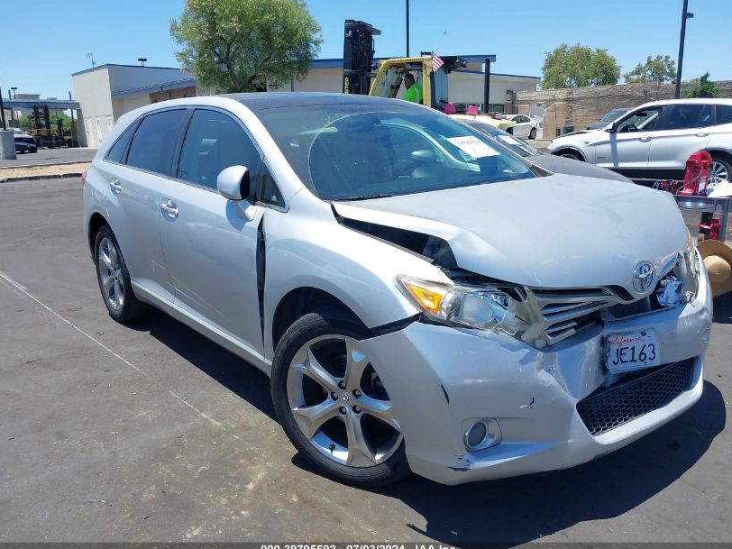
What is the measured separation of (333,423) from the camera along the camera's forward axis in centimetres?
305

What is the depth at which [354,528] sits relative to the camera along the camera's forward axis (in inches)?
103

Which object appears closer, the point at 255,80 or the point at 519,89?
the point at 255,80

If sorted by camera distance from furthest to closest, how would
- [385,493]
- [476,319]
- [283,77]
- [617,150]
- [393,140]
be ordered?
1. [283,77]
2. [617,150]
3. [393,140]
4. [385,493]
5. [476,319]

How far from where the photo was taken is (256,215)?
3.25 metres

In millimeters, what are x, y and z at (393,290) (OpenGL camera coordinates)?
(108, -64, -2479)

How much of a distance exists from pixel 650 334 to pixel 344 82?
11.4 m

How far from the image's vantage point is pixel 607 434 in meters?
2.54

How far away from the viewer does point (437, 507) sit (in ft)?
9.04

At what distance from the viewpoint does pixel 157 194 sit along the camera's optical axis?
411 centimetres

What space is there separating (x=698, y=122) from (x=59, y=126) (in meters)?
54.6

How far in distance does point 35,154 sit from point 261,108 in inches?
1650

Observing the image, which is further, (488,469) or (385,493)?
(385,493)

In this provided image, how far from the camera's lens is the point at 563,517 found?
104 inches

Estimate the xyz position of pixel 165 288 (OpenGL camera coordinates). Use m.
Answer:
(-1.34, -0.10, -4.18)

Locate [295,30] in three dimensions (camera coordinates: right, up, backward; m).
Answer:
(-3.76, 12.97, -33.32)

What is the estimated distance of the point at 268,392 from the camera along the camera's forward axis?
3918 millimetres

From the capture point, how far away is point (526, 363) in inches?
92.9

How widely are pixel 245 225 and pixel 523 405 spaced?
5.61ft

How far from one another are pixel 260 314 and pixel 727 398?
8.99ft

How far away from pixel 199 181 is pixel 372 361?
1903mm

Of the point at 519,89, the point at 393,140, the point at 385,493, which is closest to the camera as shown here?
the point at 385,493

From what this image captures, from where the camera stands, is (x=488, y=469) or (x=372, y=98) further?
(x=372, y=98)
